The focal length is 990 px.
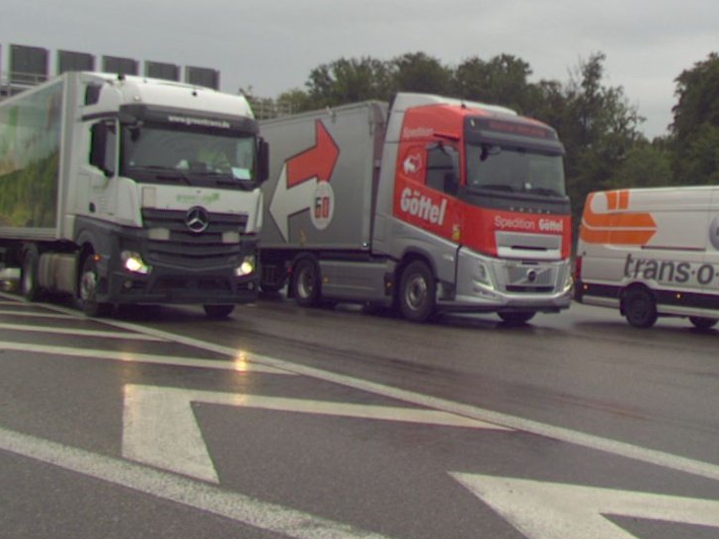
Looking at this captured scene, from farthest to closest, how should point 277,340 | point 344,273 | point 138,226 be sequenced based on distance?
1. point 344,273
2. point 138,226
3. point 277,340

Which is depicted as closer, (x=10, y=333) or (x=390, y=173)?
(x=10, y=333)

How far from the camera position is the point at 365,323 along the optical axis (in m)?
14.8

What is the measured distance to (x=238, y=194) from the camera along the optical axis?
16.1 m

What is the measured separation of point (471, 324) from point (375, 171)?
162 inches

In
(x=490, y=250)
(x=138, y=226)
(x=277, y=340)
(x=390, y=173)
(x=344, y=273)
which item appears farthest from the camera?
(x=344, y=273)

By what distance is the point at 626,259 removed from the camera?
59.0ft

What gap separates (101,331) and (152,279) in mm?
2602

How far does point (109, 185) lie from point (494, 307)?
23.6 ft

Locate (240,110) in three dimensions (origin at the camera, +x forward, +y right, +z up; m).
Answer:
(16.34, -1.94, 2.56)

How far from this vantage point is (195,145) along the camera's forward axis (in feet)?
55.0

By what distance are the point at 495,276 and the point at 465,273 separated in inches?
21.7

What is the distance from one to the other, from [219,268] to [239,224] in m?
0.76

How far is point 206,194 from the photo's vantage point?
1577 centimetres

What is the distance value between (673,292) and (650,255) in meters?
0.89

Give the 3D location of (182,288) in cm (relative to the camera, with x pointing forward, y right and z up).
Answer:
(1551, -269, -27)

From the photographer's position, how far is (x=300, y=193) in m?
20.1

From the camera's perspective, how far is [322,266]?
63.4 feet

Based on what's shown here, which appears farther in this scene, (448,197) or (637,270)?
(637,270)

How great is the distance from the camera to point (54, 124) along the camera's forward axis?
17.6m

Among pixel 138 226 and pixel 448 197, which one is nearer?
pixel 138 226

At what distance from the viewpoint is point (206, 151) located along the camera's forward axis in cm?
1689

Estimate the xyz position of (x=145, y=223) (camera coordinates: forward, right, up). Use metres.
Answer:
(15.32, -3.22, 0.69)
